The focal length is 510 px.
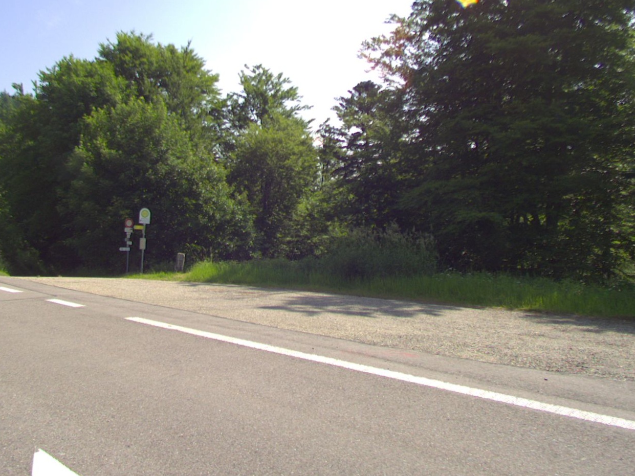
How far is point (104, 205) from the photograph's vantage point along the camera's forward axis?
23443 millimetres

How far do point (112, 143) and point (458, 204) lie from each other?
17044mm

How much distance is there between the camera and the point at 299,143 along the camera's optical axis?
1329 inches

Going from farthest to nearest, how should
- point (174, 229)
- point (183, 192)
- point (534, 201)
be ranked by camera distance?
point (174, 229), point (183, 192), point (534, 201)

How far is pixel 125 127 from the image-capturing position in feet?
82.7

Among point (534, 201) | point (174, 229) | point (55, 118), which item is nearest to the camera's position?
point (534, 201)

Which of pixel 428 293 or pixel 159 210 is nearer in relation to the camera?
pixel 428 293

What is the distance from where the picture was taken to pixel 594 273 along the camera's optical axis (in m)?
20.1

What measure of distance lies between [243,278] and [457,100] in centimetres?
1526

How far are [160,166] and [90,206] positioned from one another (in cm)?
374

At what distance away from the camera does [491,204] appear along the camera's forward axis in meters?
21.9

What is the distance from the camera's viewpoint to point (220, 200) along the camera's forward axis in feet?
78.4

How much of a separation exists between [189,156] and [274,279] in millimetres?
10904

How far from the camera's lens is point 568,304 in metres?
13.9

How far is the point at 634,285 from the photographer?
17543mm

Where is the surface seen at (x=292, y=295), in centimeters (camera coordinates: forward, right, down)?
(1417, -70, 152)

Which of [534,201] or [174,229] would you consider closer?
[534,201]

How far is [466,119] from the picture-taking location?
76.4 ft

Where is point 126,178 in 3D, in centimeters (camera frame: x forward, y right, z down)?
(2380, -929, -279)

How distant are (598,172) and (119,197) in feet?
68.7

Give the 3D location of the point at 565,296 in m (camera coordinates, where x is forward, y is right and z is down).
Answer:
(14.17, 6.33, 1.46)

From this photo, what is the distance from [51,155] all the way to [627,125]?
105 feet

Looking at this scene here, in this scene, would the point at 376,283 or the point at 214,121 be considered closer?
the point at 376,283
